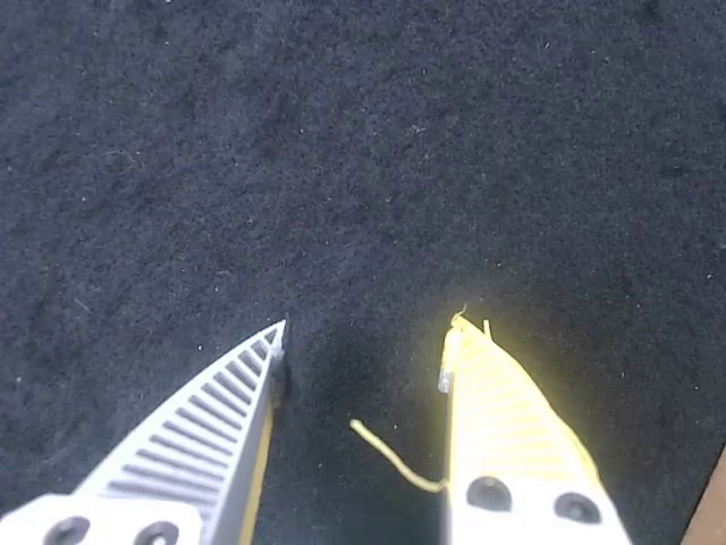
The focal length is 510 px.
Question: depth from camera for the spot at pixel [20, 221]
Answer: 150 millimetres.

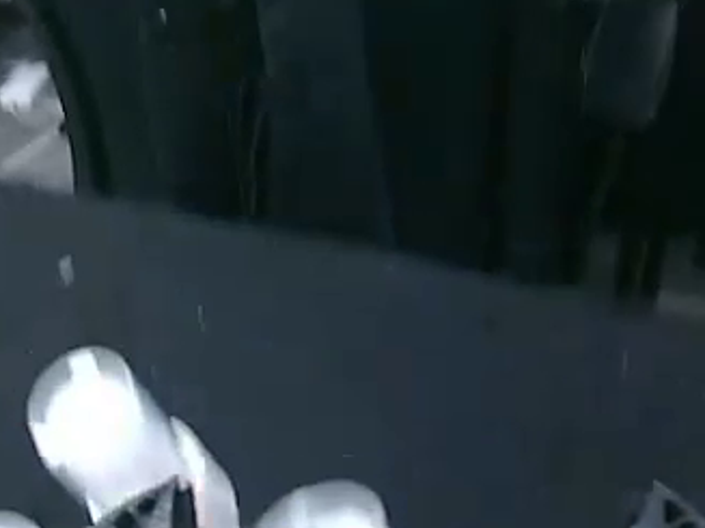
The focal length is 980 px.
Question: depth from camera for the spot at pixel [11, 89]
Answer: 1599 millimetres.

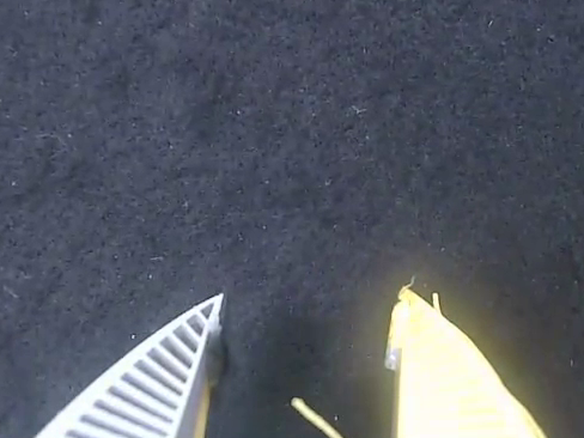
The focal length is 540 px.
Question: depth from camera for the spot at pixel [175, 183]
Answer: 162 millimetres.

